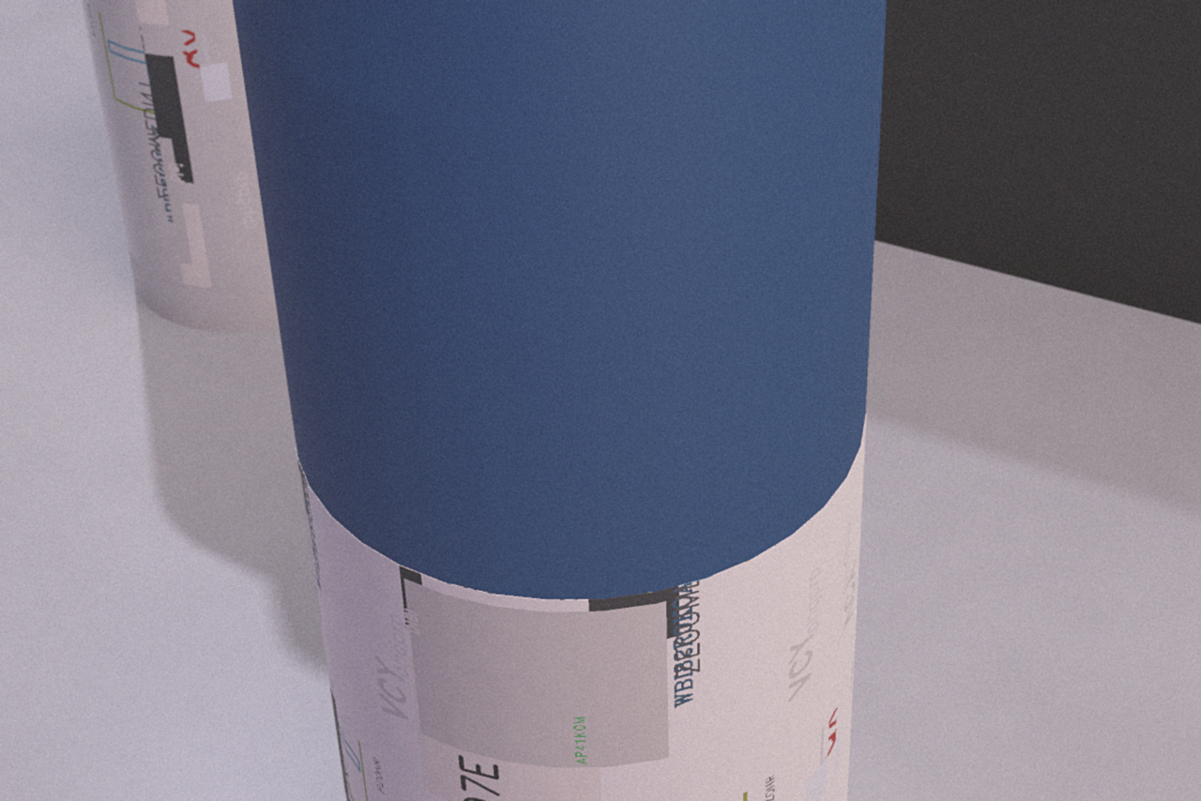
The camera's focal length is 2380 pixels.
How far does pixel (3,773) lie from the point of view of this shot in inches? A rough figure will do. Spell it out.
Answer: twenty-one inches
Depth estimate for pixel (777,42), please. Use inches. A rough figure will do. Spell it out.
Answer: eleven inches
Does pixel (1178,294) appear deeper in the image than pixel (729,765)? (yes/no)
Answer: yes
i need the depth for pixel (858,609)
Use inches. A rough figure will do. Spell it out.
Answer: twenty-two inches
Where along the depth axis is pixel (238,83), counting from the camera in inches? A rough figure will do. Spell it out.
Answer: twenty-four inches
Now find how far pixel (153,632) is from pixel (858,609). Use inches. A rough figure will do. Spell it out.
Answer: six inches
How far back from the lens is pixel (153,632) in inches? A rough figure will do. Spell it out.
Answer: twenty-two inches
